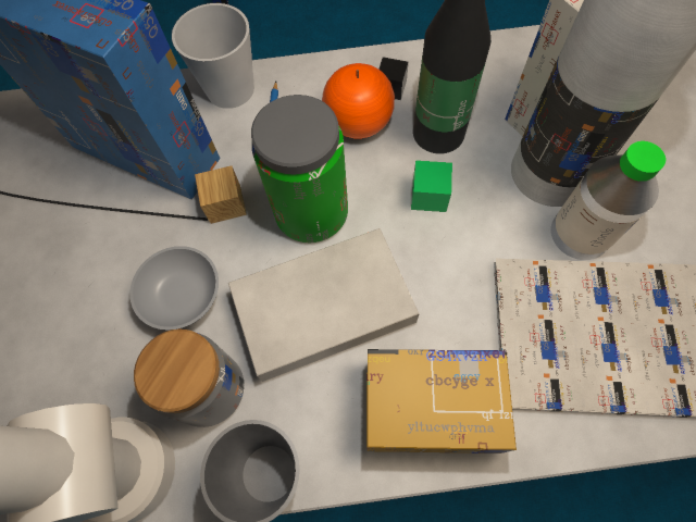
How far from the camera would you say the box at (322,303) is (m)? 0.490 m.
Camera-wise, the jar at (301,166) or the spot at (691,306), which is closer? The jar at (301,166).
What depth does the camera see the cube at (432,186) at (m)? 0.527 m.
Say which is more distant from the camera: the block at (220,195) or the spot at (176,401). The block at (220,195).
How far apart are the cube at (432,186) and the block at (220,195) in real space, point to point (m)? 0.216 m.
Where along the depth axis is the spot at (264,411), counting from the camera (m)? 0.483 m.
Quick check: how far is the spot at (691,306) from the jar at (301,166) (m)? 0.393 m.
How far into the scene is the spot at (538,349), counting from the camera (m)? 0.486 m.
